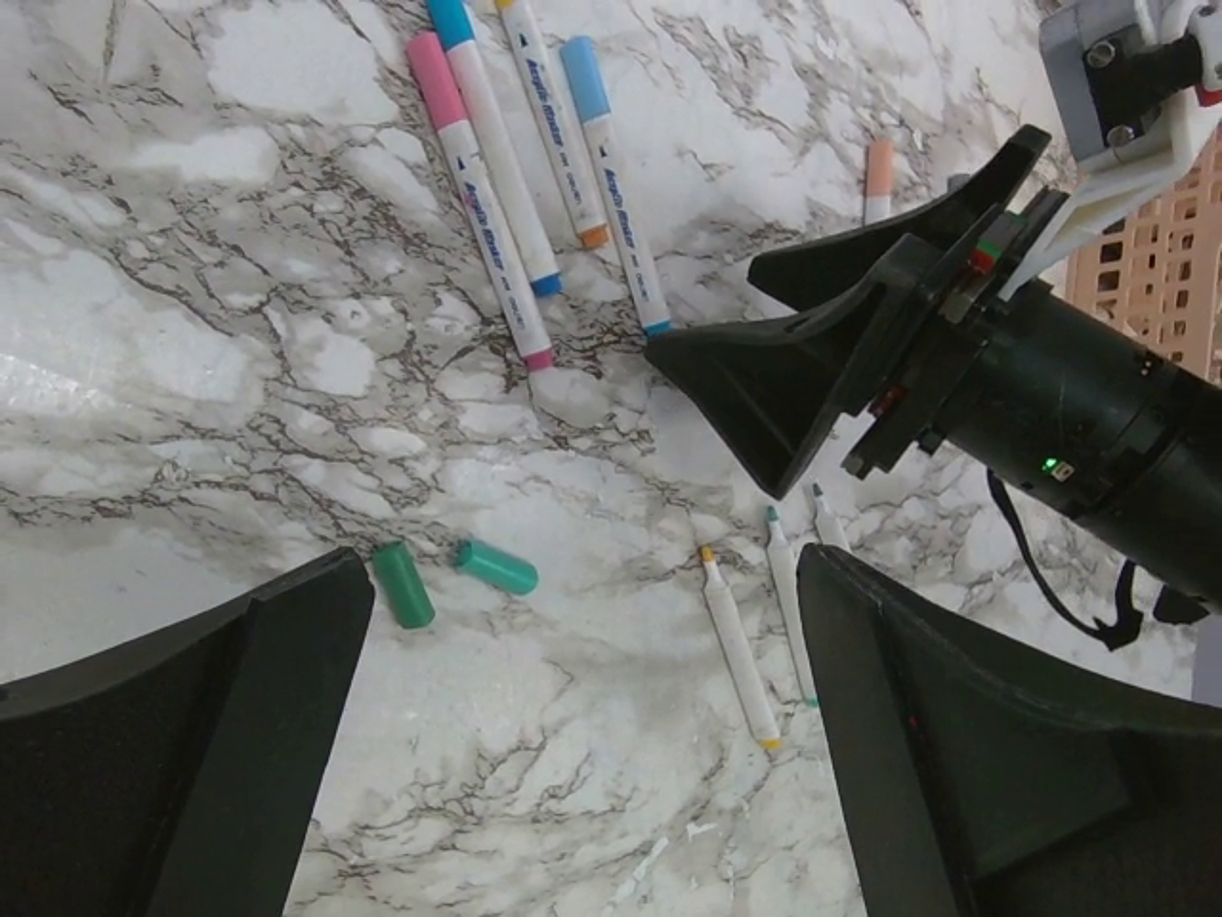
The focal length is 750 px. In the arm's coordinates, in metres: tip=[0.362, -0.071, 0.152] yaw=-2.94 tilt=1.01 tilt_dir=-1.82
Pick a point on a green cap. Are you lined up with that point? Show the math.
Green cap: pixel (396, 572)
Going straight down, the gripper lands at: (372, 520)
Gap right in the picture ≈ 0.005 m
Gap up in the picture ≈ -0.018 m
Picture right, in the arm's axes = (cos(yaw), sin(yaw)) = (cos(-2.94), sin(-2.94)) = (-0.980, -0.200)
Picture up, in the arm's axes = (-sin(yaw), cos(yaw)) = (0.200, -0.980)
Move = gap right * picture right + gap up * picture up = 0.005 * (-0.980, -0.200) + (-0.018) * (0.200, -0.980) = (-0.009, 0.017) m
Target = tip + move = (0.362, -0.071) + (-0.009, 0.017) = (0.353, -0.054) m
Length of the move = sqrt((-0.009)^2 + 0.017^2) = 0.019 m
Lined up (within 0.02 m)? 0.019 < 0.02, so yes
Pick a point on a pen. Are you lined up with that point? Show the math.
Pen: pixel (426, 56)
Going straight down, the gripper lands at: (372, 520)
Gap right in the picture ≈ 0.016 m
Gap up in the picture ≈ 0.161 m
Picture right, in the arm's axes = (cos(yaw), sin(yaw)) = (cos(-2.94), sin(-2.94)) = (-0.980, -0.200)
Picture up, in the arm's axes = (-sin(yaw), cos(yaw)) = (0.200, -0.980)
Move = gap right * picture right + gap up * picture up = 0.016 * (-0.980, -0.200) + 0.161 * (0.200, -0.980) = (0.017, -0.161) m
Target = tip + move = (0.362, -0.071) + (0.017, -0.161) = (0.379, -0.232) m
Length of the move = sqrt(0.017^2 + (-0.161)^2) = 0.162 m
Lined up (within 0.02 m)? 0.162 >= 0.02, so no
